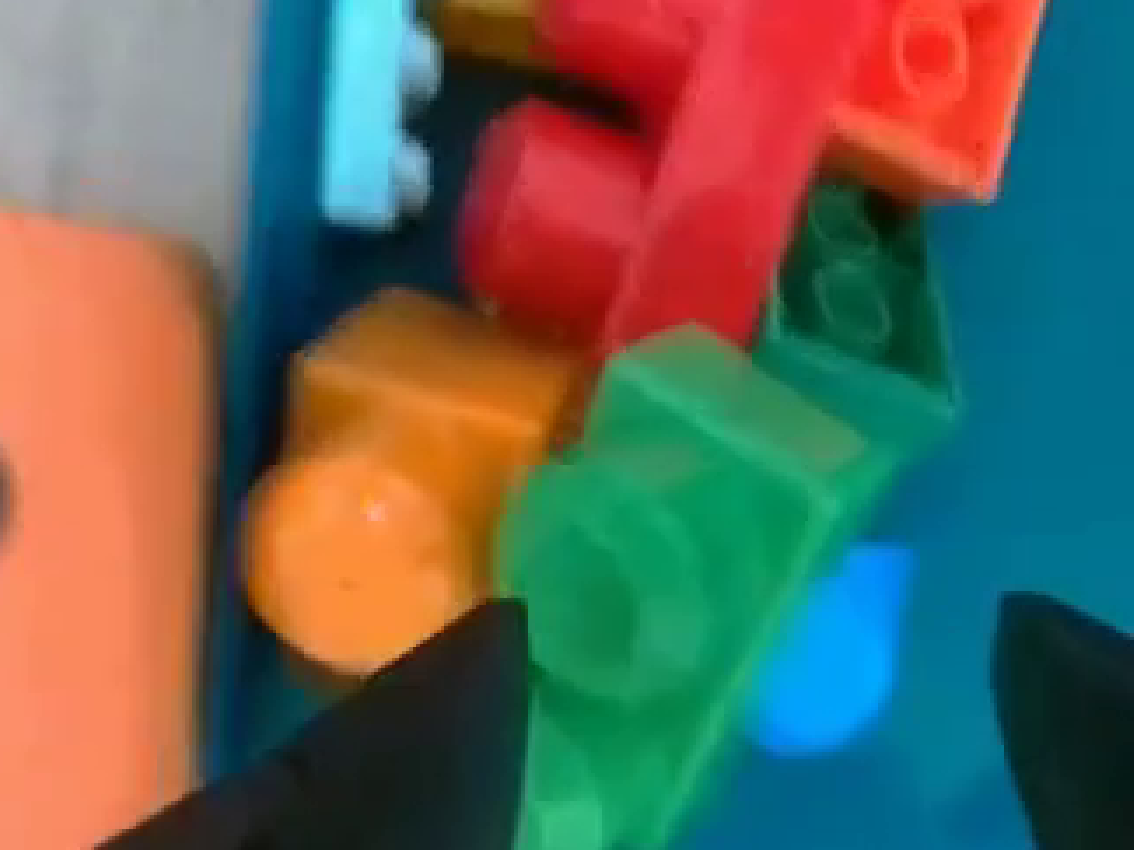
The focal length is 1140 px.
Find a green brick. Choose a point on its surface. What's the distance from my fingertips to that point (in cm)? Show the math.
Where the fingertips would meet: pixel (754, 632), depth ≈ 11.0 cm
Green brick: pixel (677, 529), depth ≈ 11.5 cm
Forward = object depth - fingertip depth = 11.5 - 11.0 = 0.5 cm
Right of the fingertips ≈ -0.7 cm
Down from the fingertips ≈ -0.9 cm
Straight-line distance = sqrt(forward^2 + right^2 + down^2) = sqrt(0.5^2 + (-0.7)^2 + (-0.9)^2) = 1.2 cm
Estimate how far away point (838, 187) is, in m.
0.164
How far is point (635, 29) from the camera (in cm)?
13.9
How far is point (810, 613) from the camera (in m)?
0.157
